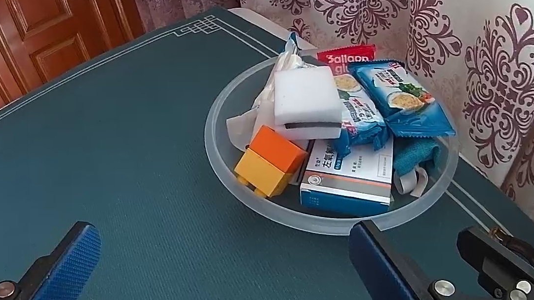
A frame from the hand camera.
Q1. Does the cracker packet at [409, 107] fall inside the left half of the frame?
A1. no

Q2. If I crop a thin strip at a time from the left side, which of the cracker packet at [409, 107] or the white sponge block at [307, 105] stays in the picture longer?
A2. the cracker packet

